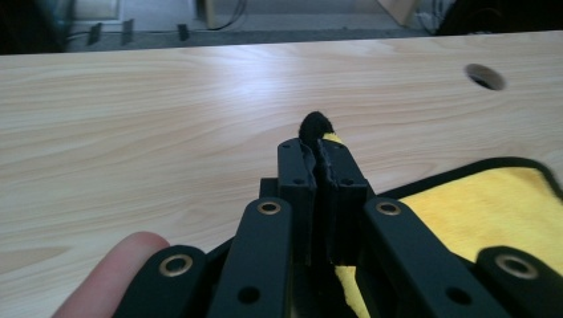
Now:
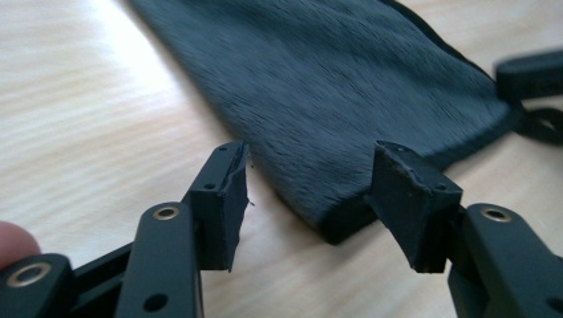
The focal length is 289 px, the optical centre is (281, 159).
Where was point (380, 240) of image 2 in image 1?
out of view
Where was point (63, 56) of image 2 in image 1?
out of view
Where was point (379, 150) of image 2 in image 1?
on the gripper
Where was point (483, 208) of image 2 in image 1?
on the gripper
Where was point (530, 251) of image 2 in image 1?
on the gripper
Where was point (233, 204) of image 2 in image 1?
on the gripper
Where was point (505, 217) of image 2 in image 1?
on the gripper
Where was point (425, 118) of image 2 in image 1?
out of view
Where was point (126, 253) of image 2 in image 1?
on the gripper
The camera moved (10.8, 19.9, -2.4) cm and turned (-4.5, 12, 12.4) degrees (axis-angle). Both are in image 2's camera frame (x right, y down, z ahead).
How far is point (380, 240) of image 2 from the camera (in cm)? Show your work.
Match in image 1: out of view, so can't triangulate
Estimated depth ≈ 12.5 cm
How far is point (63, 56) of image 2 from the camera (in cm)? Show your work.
Match in image 1: out of view, so can't triangulate
Estimated depth ≈ 15.3 cm
